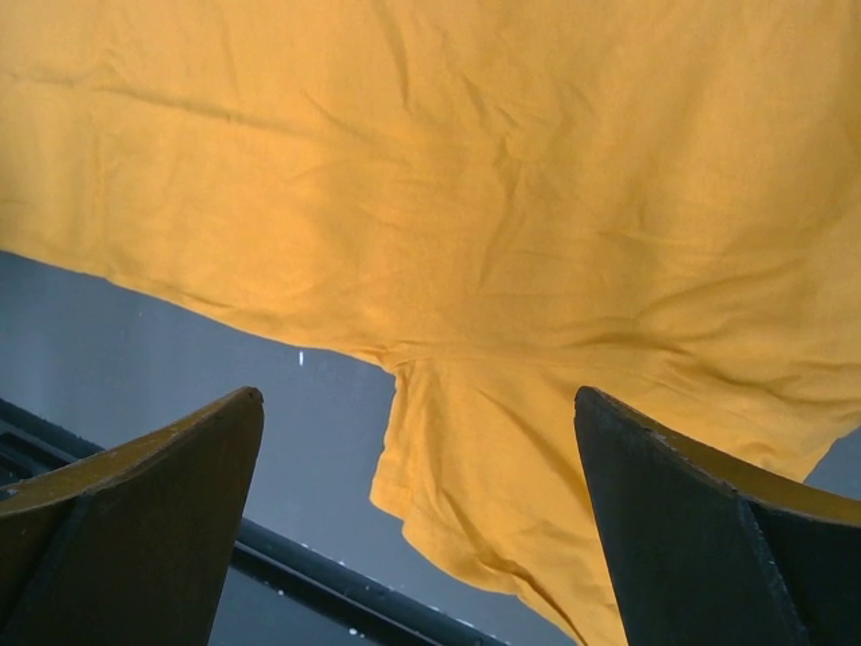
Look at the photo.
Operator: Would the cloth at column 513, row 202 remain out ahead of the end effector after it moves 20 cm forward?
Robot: no
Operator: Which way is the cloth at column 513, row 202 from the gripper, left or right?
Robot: It's right for the cloth at column 513, row 202.
